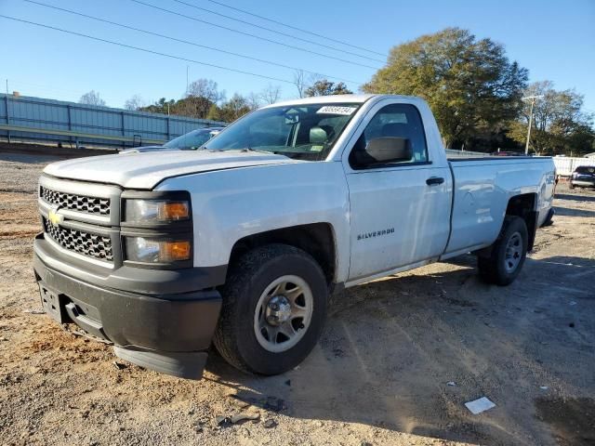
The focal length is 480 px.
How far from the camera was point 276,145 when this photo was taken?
13.1 feet

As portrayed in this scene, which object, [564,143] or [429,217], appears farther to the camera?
[564,143]

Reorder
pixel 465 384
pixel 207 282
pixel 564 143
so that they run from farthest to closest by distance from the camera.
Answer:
pixel 564 143
pixel 465 384
pixel 207 282

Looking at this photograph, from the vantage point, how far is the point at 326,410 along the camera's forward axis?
2.99 metres

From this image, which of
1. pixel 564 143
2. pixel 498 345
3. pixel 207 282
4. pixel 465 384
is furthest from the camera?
pixel 564 143

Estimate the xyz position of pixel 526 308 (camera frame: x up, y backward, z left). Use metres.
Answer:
(-0.91, -5.13, -2.44)

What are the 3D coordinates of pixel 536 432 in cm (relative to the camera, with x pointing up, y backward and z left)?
(-125, -286, -142)

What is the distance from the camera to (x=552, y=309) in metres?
5.12

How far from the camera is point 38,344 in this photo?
3602 millimetres

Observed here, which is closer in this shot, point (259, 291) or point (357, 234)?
point (259, 291)

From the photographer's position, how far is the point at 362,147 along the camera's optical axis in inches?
149

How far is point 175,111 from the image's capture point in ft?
211

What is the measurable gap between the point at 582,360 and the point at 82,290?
3.77 metres

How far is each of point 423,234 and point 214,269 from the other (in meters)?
2.27

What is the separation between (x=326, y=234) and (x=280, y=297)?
1.96 feet

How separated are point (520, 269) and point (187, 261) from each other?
4.83 m

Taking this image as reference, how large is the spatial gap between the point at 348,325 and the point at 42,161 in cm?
1969

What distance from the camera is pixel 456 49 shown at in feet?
148

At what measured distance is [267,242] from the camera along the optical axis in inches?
132

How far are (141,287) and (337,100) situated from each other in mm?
2471

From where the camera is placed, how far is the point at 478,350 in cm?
397

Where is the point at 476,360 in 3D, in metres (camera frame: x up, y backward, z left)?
(-1.08, -3.77, -1.40)

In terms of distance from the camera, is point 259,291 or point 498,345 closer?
point 259,291
